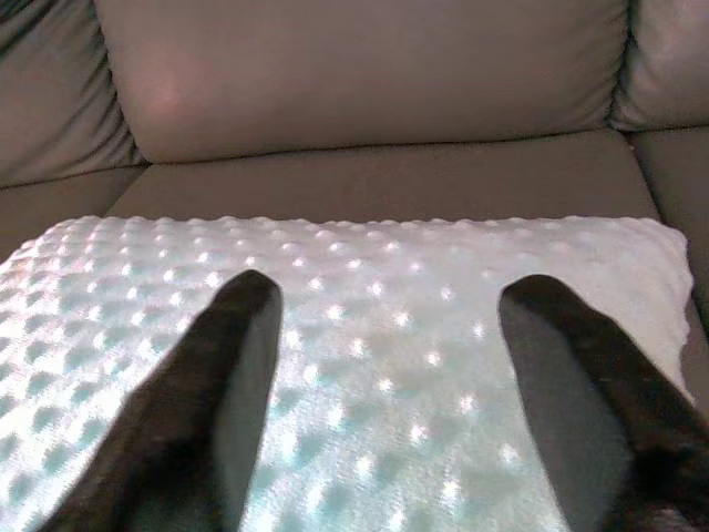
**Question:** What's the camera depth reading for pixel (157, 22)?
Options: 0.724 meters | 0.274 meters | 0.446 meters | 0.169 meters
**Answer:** 0.446 meters

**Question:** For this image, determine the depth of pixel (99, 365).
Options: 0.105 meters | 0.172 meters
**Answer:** 0.172 meters

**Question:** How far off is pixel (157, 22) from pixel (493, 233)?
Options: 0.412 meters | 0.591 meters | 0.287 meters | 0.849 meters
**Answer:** 0.412 meters

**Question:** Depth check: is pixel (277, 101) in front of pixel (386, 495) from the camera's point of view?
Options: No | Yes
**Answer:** No

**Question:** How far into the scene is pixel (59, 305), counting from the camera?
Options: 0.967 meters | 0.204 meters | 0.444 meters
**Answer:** 0.204 meters

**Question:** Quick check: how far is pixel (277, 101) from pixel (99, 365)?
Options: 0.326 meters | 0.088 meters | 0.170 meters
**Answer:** 0.326 meters

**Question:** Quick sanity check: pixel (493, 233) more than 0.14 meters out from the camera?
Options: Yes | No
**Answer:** Yes

